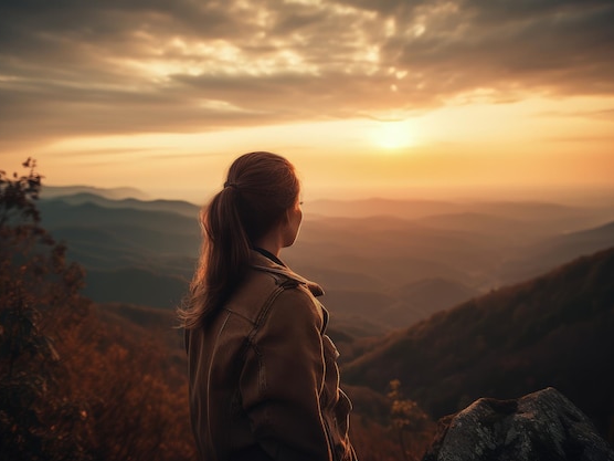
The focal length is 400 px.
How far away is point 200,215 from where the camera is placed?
2.59 meters

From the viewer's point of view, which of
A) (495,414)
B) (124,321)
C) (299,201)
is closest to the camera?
(299,201)

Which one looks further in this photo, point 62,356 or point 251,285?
point 62,356

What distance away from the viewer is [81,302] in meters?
13.5

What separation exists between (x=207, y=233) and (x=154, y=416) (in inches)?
519

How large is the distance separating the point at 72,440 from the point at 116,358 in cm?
1997

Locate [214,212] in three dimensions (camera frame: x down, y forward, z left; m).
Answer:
(-0.10, 2.37, 0.54)

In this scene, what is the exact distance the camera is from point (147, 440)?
1114cm

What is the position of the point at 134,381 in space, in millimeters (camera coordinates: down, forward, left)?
(6387, 17237, 7285)

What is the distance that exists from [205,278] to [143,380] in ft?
61.6

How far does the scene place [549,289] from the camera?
43569mm

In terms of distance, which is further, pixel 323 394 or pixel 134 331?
pixel 134 331

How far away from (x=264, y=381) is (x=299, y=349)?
0.23 meters

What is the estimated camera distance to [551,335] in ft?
116

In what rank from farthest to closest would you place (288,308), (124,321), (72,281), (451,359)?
(124,321), (451,359), (72,281), (288,308)

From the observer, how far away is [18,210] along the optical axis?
723 cm

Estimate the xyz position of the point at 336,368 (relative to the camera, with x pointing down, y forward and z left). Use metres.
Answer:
(0.83, 2.42, -0.18)

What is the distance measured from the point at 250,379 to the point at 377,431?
21693 millimetres

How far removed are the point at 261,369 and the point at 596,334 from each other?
38934 millimetres

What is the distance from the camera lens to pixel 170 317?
204ft

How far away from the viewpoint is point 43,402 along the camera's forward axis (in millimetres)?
6613

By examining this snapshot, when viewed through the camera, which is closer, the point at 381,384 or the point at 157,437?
the point at 157,437

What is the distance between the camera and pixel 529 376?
31090 millimetres
